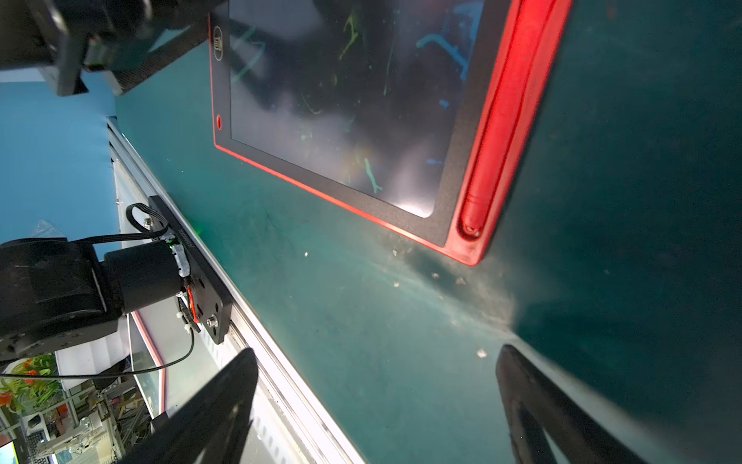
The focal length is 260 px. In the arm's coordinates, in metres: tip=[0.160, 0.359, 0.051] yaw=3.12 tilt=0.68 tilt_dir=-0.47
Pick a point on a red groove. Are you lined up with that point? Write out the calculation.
Red groove: at (534, 80)
Where the gripper would land, going straight down: (432, 317)
Offset right in the image: about 0.033 m
Offset up in the image: about 0.094 m
Image right, in the arm's axes = (cos(yaw), sin(yaw)) = (cos(3.12), sin(3.12)) = (-1.000, 0.022)
Image up, in the arm's axes = (-sin(yaw), cos(yaw)) = (-0.022, -1.000)
Move = offset right * image right + offset up * image up = 0.033 * (-1.000, 0.022) + 0.094 * (-0.022, -1.000) = (-0.035, -0.093) m
Goal = tip + move = (0.160, 0.359) + (-0.035, -0.093) = (0.125, 0.266) m
Length of the move = sqrt((-0.035)^2 + (-0.093)^2) = 0.099 m
Lined up (within 0.02 m)? 0.099 >= 0.02, so no
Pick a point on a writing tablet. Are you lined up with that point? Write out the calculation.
Writing tablet: at (341, 101)
Where the gripper would land, going straight down: (432, 317)
Offset right in the image: about -0.054 m
Offset up in the image: about 0.098 m
Image right, in the arm's axes = (cos(yaw), sin(yaw)) = (cos(3.12), sin(3.12)) = (-1.000, 0.022)
Image up, in the arm's axes = (-sin(yaw), cos(yaw)) = (-0.022, -1.000)
Move = offset right * image right + offset up * image up = -0.054 * (-1.000, 0.022) + 0.098 * (-0.022, -1.000) = (0.052, -0.099) m
Goal = tip + move = (0.160, 0.359) + (0.052, -0.099) = (0.212, 0.260) m
Length of the move = sqrt(0.052^2 + (-0.099)^2) = 0.112 m
Lined up (within 0.02 m)? 0.112 >= 0.02, so no
